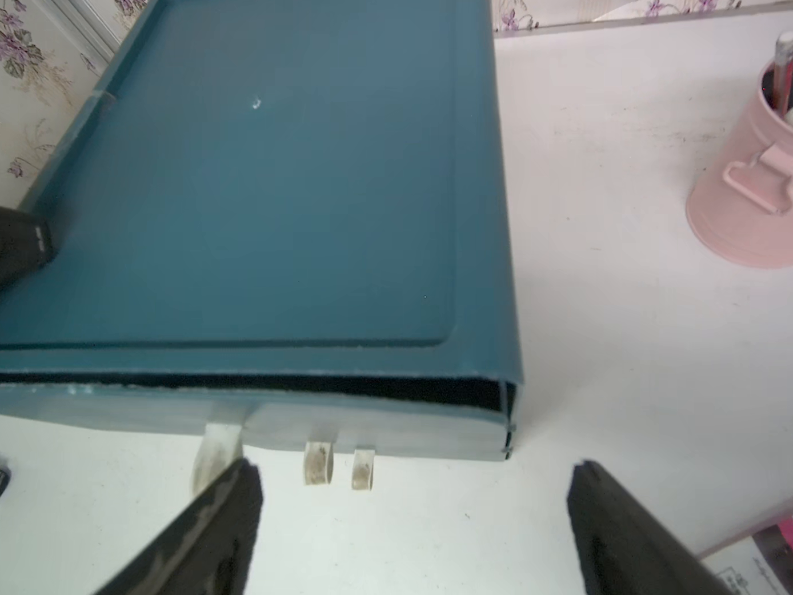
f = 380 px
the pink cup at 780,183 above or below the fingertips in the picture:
above
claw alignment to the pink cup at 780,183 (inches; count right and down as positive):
+9.0, -0.9
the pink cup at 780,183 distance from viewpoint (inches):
9.2
